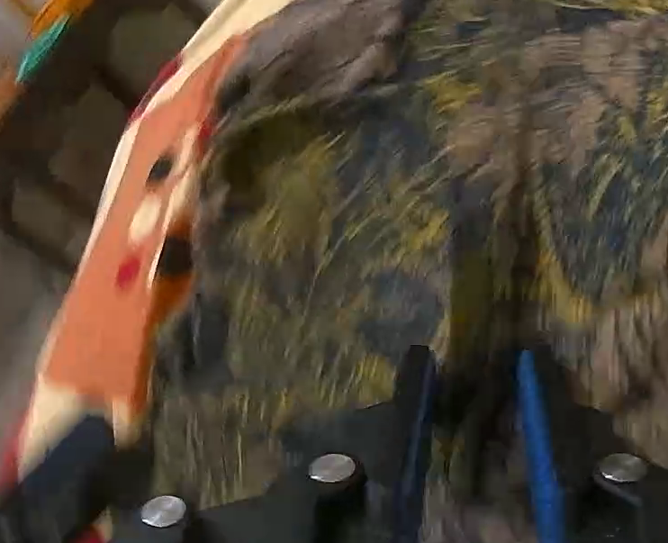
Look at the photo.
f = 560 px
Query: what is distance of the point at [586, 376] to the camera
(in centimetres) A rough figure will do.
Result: Around 11 cm.
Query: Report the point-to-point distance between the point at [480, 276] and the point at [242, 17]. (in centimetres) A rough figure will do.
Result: Around 34 cm.
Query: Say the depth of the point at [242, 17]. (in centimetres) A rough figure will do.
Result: Around 39 cm.
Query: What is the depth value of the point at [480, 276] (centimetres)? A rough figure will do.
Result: Around 14 cm.
